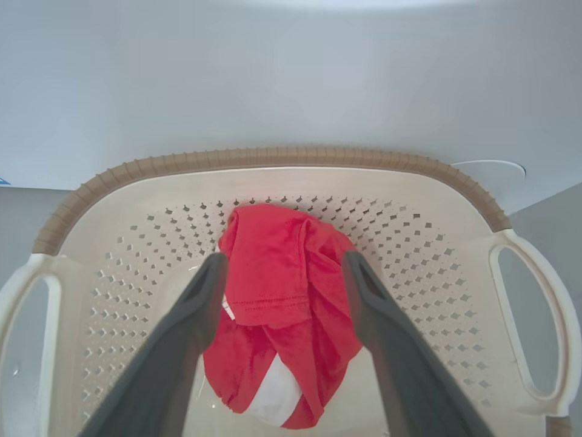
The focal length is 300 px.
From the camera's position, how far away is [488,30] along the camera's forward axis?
0.15 metres

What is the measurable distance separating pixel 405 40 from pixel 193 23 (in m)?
0.11

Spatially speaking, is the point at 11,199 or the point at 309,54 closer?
the point at 309,54

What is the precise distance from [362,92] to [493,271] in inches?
5.67

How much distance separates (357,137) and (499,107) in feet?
0.31

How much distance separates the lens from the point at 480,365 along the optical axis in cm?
19.0

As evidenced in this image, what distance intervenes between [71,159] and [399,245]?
30.3cm

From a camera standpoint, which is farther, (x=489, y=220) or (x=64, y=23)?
(x=489, y=220)

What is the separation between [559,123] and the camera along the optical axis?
215 millimetres

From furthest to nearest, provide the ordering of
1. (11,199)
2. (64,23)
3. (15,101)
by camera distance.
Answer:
1. (11,199)
2. (15,101)
3. (64,23)

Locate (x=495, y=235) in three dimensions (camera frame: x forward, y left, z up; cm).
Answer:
(19.6, -13.5, -1.1)

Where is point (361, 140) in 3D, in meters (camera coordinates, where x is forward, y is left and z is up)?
(0.238, -0.055, 0.061)

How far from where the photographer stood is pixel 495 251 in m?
0.19

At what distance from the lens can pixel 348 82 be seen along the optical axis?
18.2 centimetres

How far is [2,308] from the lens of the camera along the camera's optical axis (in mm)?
148

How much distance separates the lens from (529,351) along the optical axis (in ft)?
1.17

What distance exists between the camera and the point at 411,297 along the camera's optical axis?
252 millimetres
